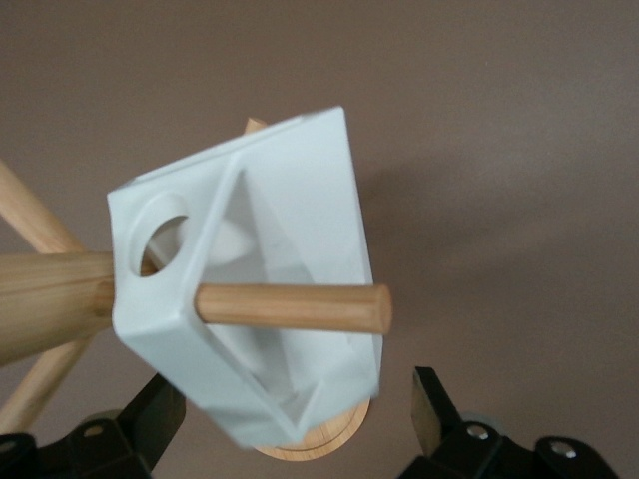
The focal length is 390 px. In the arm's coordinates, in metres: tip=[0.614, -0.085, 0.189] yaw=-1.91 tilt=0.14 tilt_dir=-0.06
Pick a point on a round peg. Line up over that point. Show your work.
Round peg: at (310, 305)
Where the gripper would land: (298, 390)
Gap right in the image: about 0.013 m
Gap up in the image: about 0.047 m
Image right, in the arm's axes = (cos(yaw), sin(yaw)) = (cos(-1.91), sin(-1.91)) = (-0.333, -0.943)
Image up, in the arm's axes = (-sin(yaw), cos(yaw)) = (0.943, -0.333)
Move = gap right * image right + gap up * image up = 0.013 * (-0.333, -0.943) + 0.047 * (0.943, -0.333) = (0.040, -0.028) m
Target = tip + move = (0.614, -0.085) + (0.040, -0.028) = (0.654, -0.113) m
Distance to move = sqrt(0.040^2 + (-0.028)^2) = 0.049 m
Lined up before the move (within 0.02 m)? 0.049 >= 0.02, so no
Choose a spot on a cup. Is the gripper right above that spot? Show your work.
Cup: at (290, 220)
Where the gripper would land: (298, 390)
Gap right in the image: about 0.005 m (as if seen from straight overhead; perspective puts the point's pixel left of the landing spot)
Gap up in the image: about 0.067 m
Image right, in the arm's axes = (cos(yaw), sin(yaw)) = (cos(-1.91), sin(-1.91)) = (-0.333, -0.943)
Image up, in the arm's axes = (-sin(yaw), cos(yaw)) = (0.943, -0.333)
Move = gap right * image right + gap up * image up = 0.005 * (-0.333, -0.943) + 0.067 * (0.943, -0.333) = (0.062, -0.027) m
Target = tip + move = (0.614, -0.085) + (0.062, -0.027) = (0.676, -0.112) m
Distance to move = sqrt(0.062^2 + (-0.027)^2) = 0.068 m
Lined up (within 0.02 m)? 0.068 >= 0.02, so no
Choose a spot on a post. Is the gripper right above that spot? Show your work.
Post: at (50, 299)
Where the gripper would land: (298, 390)
Gap right in the image: about -0.047 m
Gap up in the image: about 0.047 m
Image right, in the arm's axes = (cos(yaw), sin(yaw)) = (cos(-1.91), sin(-1.91)) = (-0.333, -0.943)
Image up, in the arm's axes = (-sin(yaw), cos(yaw)) = (0.943, -0.333)
Move = gap right * image right + gap up * image up = -0.047 * (-0.333, -0.943) + 0.047 * (0.943, -0.333) = (0.060, 0.029) m
Target = tip + move = (0.614, -0.085) + (0.060, 0.029) = (0.674, -0.056) m
Distance to move = sqrt(0.060^2 + 0.029^2) = 0.067 m
Lined up (within 0.02 m)? 0.067 >= 0.02, so no
